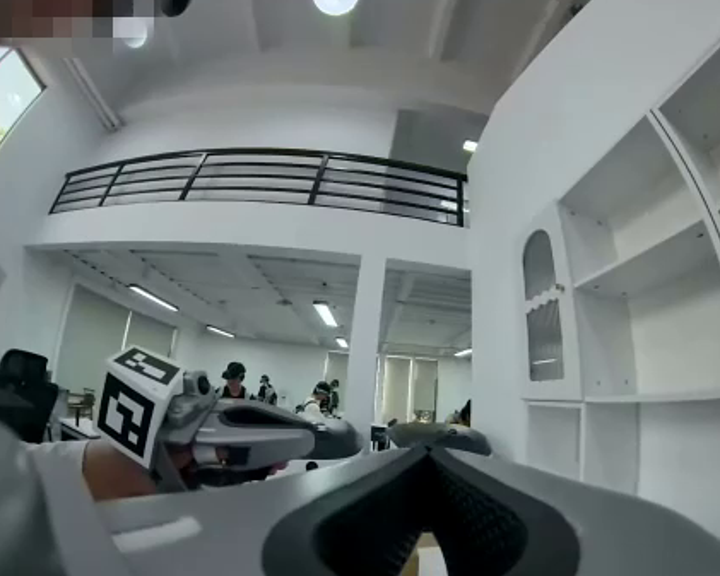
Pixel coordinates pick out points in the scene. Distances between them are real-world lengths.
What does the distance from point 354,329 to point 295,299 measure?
2111 mm

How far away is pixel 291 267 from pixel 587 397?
288.9 cm

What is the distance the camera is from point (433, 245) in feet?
7.224

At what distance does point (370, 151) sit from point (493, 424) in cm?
328.4

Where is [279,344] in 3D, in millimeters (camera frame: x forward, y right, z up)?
(6397, -2009, -1341)

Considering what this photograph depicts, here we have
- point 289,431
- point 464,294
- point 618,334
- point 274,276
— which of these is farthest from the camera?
point 274,276

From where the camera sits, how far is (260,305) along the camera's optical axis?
13.948 ft

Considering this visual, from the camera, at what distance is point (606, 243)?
0.614 meters

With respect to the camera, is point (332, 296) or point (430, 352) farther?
point (430, 352)

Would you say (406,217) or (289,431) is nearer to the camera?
(289,431)

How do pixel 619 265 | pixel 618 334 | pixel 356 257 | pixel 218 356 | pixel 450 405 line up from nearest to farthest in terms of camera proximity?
pixel 619 265 < pixel 618 334 < pixel 356 257 < pixel 450 405 < pixel 218 356

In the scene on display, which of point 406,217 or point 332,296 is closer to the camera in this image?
point 406,217

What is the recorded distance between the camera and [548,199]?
1041mm

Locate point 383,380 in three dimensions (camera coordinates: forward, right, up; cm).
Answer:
(585.4, 50.8, -217.0)

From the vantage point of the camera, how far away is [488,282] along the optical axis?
1679 mm

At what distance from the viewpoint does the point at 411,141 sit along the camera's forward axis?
12.454 feet

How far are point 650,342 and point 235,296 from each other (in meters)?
4.564

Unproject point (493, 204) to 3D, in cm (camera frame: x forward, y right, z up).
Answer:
(173.4, 95.6, 65.7)

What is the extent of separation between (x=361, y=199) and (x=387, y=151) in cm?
104.5

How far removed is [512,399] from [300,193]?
8.611 feet

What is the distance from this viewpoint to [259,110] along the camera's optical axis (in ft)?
11.321

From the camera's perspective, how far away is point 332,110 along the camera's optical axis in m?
3.463

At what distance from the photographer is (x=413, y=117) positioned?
11.198 ft
